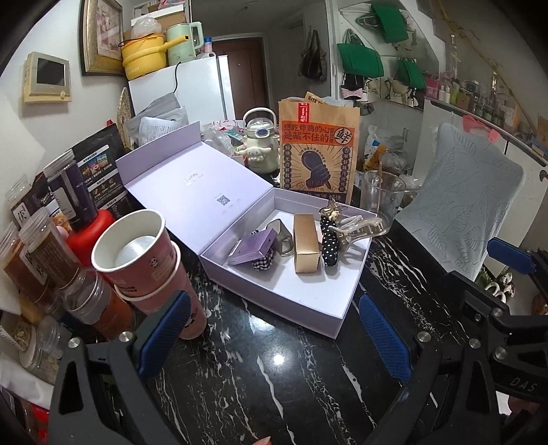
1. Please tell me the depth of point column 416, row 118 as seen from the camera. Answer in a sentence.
Measured from the camera, point column 416, row 118 is 150.3 centimetres away.
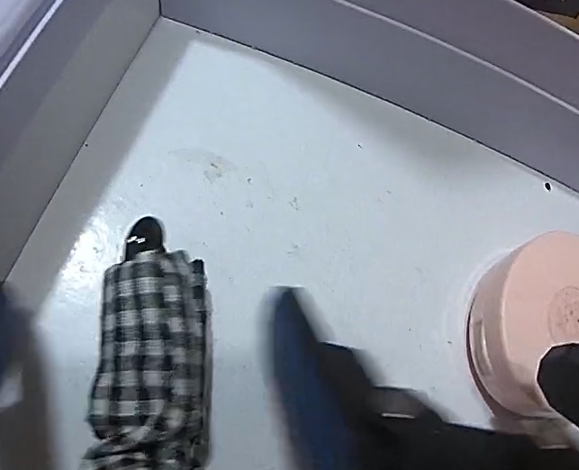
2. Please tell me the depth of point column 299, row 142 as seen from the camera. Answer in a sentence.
Measured from the camera, point column 299, row 142 is 15.9 centimetres away.
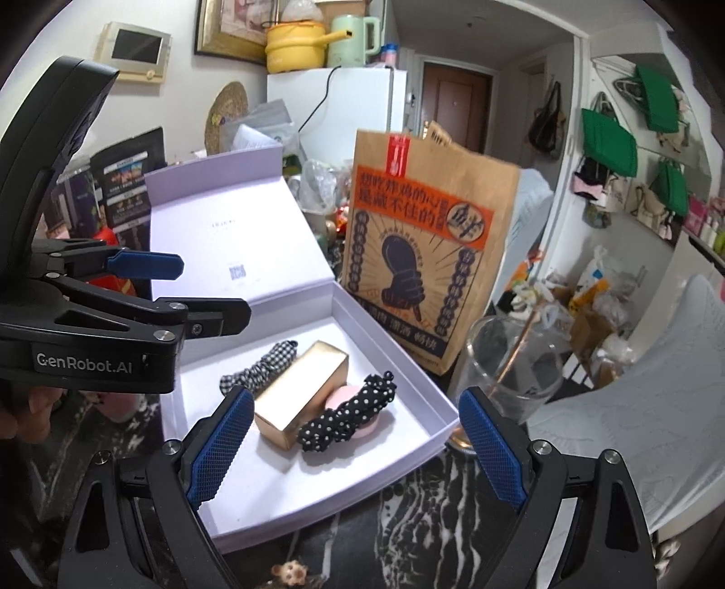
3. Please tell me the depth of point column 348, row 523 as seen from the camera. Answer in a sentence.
Measured from the camera, point column 348, row 523 is 17.4 centimetres away.
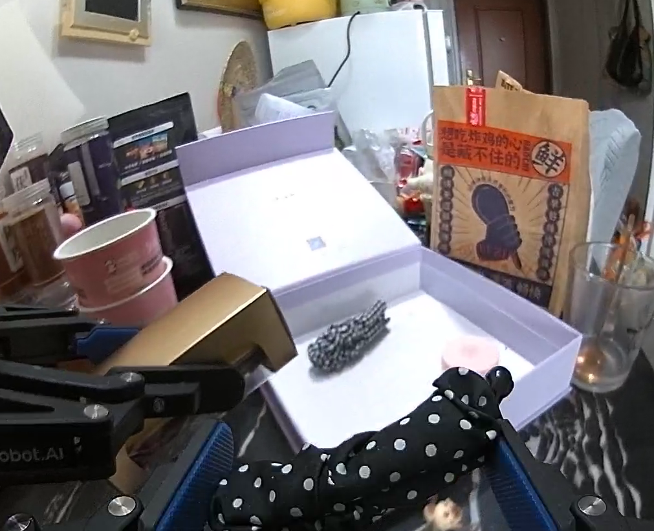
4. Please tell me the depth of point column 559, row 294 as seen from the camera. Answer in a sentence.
Measured from the camera, point column 559, row 294 is 33.8 centimetres away.
